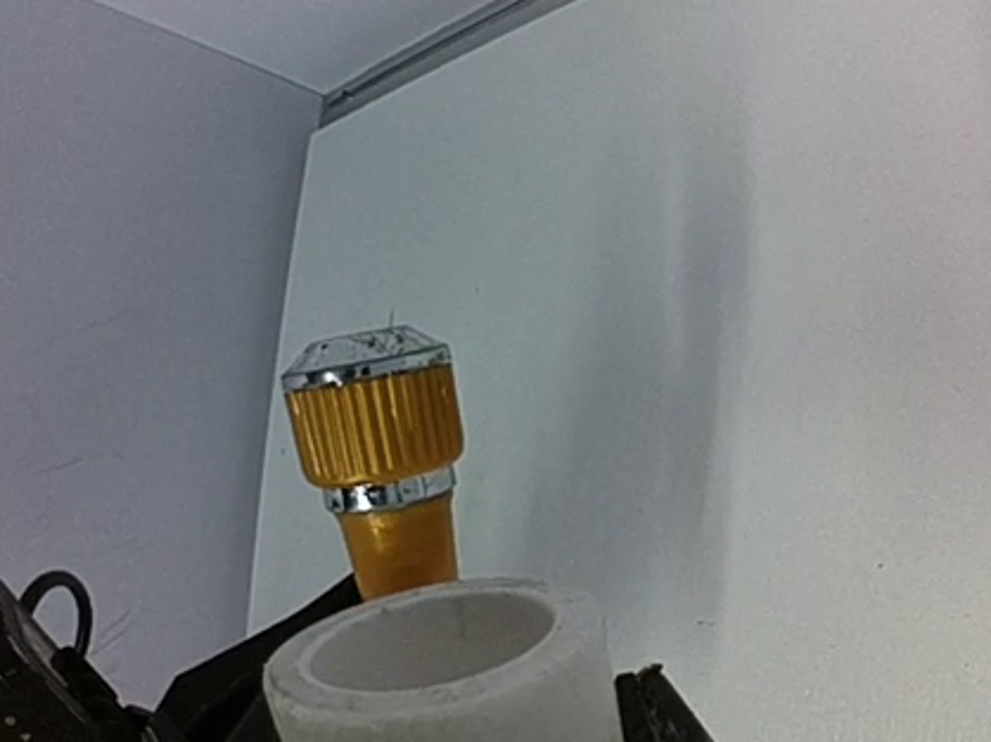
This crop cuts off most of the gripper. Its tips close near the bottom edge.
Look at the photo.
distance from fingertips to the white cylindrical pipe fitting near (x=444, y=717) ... 2.6 cm.
